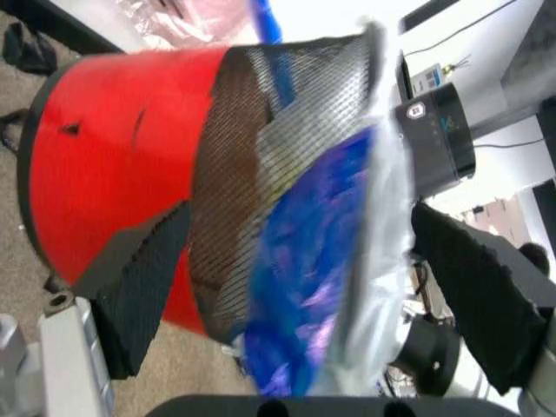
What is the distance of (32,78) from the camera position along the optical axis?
1.326ft

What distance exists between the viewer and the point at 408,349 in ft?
1.004

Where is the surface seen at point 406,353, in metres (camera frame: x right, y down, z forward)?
(0.145, 0.119, 0.308)

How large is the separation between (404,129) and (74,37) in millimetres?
718

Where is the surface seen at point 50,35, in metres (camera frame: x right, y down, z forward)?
(-0.350, -0.205, 0.438)

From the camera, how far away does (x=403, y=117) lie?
0.731m

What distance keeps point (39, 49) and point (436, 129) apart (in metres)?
0.800

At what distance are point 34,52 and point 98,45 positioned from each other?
0.094 meters

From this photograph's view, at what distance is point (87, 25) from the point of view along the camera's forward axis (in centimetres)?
44.7

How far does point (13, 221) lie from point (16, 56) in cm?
17.6

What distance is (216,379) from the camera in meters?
0.604

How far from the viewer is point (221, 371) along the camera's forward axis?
622 millimetres

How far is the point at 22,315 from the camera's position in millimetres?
344

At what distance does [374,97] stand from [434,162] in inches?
24.21

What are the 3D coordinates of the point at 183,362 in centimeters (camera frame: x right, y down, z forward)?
(-17.4, 22.1, 53.9)

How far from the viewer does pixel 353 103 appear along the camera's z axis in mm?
164

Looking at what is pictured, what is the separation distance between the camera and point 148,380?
1.532 ft
